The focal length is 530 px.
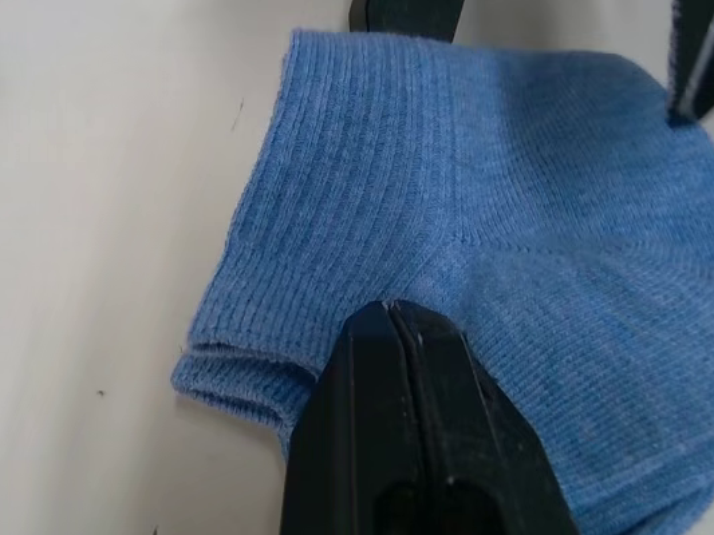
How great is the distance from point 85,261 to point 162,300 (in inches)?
0.84

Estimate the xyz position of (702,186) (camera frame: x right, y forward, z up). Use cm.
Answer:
(6.4, 9.9, 1.5)

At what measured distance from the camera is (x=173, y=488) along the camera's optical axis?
9.4 cm

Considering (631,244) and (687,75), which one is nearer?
(687,75)

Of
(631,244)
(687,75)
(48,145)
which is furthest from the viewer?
(48,145)

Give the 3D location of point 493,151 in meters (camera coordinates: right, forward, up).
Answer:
(0.029, 0.113, 0.024)

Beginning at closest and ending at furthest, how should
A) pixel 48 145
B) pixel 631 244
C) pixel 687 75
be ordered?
pixel 687 75 < pixel 631 244 < pixel 48 145

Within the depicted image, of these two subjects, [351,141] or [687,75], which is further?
[351,141]

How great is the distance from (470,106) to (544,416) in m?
0.07

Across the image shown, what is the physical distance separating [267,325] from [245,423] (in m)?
0.02

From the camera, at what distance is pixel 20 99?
137 mm

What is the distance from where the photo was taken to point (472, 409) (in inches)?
2.57

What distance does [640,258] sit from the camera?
0.09 metres

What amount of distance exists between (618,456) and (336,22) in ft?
0.41

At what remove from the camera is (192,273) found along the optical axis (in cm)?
11.2

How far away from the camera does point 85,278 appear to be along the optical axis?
11.3 centimetres

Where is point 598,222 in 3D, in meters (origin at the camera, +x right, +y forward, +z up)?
(0.045, 0.101, 0.008)

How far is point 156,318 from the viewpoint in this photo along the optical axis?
0.354 feet

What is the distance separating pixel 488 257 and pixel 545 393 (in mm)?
30

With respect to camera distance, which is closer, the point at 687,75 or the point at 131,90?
the point at 687,75

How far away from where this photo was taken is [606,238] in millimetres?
98

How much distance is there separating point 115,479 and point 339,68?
9.0 cm

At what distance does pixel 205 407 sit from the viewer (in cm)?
9.9
